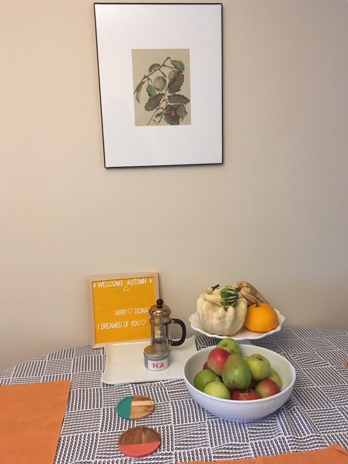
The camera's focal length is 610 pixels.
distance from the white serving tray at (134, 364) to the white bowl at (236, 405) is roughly 0.43 meters
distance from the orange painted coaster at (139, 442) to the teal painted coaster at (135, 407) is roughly 0.13 meters
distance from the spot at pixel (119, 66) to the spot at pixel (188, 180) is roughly 0.40 meters
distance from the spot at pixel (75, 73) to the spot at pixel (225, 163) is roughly 0.53 meters
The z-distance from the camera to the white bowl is 1.45 meters.
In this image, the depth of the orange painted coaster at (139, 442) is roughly 1.45 meters.
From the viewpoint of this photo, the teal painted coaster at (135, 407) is 1.57 meters away.
